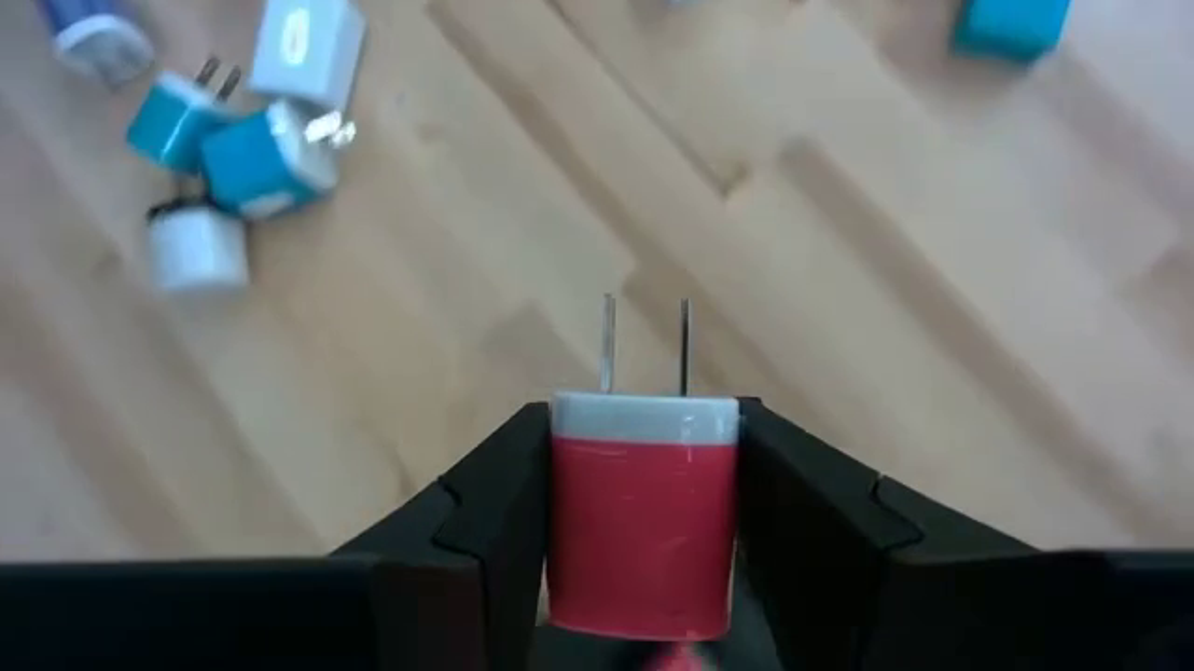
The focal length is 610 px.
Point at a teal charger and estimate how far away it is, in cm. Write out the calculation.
Pixel: (271, 157)
Edges: (208, 194), (352, 123)
Apparent size = sqrt((352 - 208)^2 + (194 - 123)^2) = 161 px
Actual size: about 6.6 cm
Distance from the camera = focal length * actual size / apparent size = 610 * 6.6 / 161 = 25.0 cm
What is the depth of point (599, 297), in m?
0.257
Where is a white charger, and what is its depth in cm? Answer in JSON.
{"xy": [312, 28], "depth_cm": 25.1}
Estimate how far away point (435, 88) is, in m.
0.271
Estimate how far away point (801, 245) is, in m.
0.251
